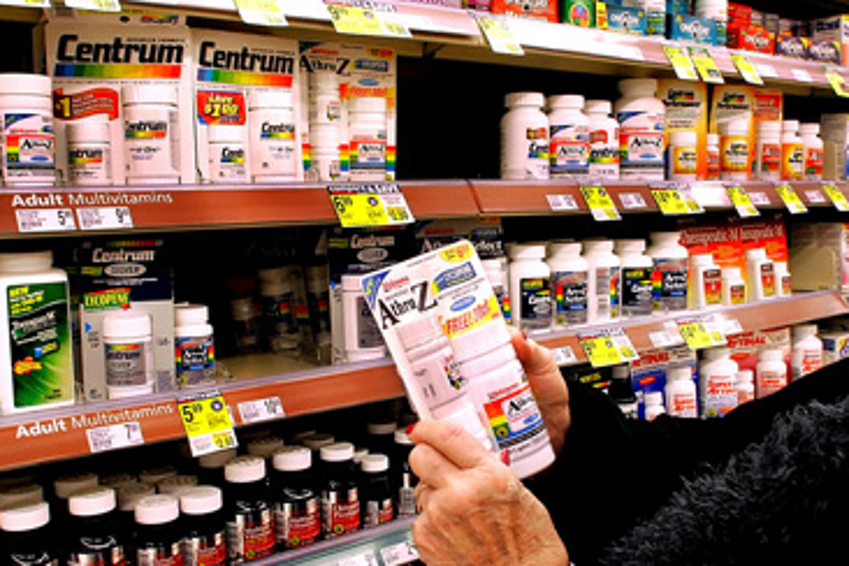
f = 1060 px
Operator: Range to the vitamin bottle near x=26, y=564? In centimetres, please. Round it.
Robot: 84 centimetres
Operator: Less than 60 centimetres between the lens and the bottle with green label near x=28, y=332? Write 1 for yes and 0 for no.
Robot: 0
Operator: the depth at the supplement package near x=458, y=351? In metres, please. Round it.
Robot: 0.75 metres
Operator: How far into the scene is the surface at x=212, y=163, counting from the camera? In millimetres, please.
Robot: 962 millimetres
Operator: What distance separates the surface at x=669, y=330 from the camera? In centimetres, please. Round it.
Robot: 129 centimetres
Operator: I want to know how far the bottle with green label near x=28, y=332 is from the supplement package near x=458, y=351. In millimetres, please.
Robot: 370 millimetres
